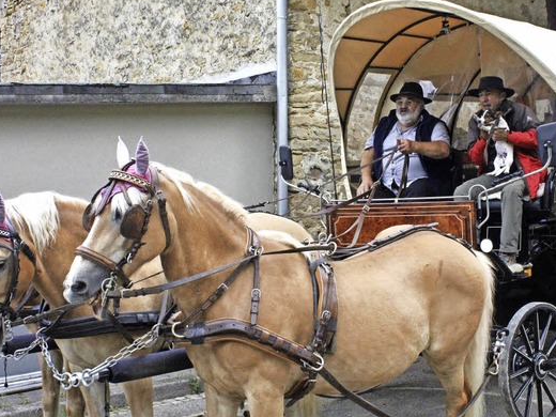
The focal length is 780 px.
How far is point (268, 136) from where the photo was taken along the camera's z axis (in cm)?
815

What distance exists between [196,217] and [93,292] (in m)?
0.56

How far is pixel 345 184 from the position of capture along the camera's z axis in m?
6.28

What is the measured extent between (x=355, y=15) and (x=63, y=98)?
2.56 meters

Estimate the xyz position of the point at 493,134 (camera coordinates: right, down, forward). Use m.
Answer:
(1.54, -0.53, 5.60)

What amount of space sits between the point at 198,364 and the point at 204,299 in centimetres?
31

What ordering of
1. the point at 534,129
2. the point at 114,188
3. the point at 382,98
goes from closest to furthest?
the point at 114,188
the point at 534,129
the point at 382,98

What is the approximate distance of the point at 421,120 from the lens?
6.00 metres

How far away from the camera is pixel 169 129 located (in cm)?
744

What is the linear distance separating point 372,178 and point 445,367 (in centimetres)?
230

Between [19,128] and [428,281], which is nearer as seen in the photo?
[428,281]

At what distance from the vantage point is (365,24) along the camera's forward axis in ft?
20.6

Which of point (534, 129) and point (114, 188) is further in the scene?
point (534, 129)

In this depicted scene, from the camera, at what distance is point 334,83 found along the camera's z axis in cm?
660

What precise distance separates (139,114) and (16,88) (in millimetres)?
1226

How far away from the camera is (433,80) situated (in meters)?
7.07

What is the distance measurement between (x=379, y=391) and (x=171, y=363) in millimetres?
2831

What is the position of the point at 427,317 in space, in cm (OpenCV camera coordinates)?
(77, 56, 402)

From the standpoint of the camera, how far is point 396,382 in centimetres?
658

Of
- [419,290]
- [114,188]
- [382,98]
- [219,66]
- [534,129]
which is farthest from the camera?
[219,66]

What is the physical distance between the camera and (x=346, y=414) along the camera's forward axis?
18.9ft

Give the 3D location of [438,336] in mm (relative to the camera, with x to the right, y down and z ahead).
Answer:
(848, 674, 4120)

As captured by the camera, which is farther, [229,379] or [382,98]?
[382,98]
